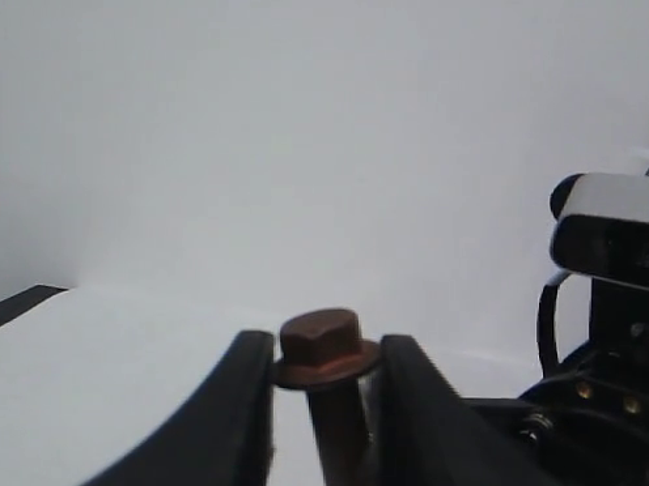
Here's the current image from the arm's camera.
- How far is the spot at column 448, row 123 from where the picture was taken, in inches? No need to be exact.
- 24 in
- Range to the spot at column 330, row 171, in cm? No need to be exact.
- 66 cm
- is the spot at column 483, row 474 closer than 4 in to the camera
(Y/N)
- Y
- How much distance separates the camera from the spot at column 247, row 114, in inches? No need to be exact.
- 26 in
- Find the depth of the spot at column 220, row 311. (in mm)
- 751 mm
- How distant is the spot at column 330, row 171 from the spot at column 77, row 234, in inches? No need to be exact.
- 13 in
